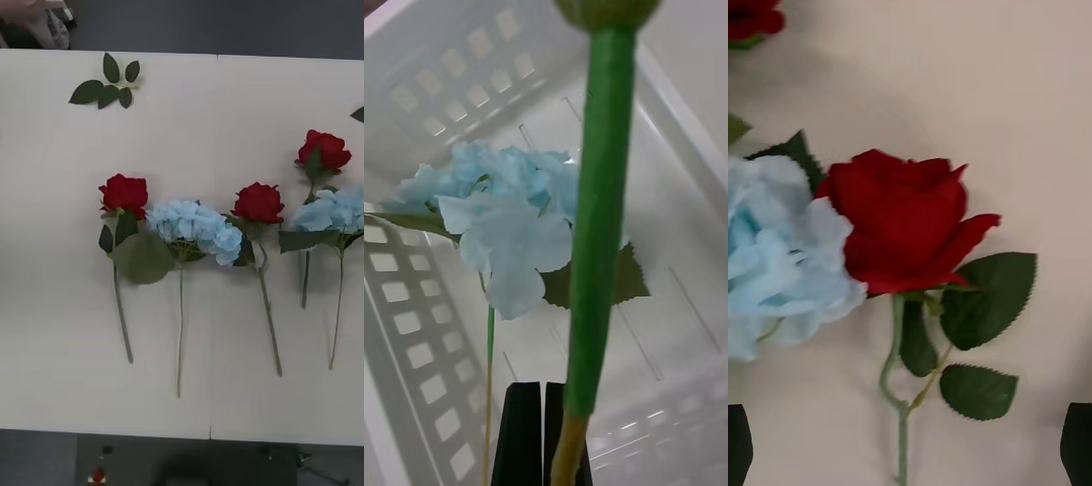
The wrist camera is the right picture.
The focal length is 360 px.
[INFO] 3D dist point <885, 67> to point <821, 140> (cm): 5.1
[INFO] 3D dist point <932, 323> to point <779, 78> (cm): 16.4
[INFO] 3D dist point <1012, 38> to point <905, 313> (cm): 16.2
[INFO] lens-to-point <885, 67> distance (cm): 18.4
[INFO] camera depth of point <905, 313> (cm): 21.3
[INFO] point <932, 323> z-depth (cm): 22.3
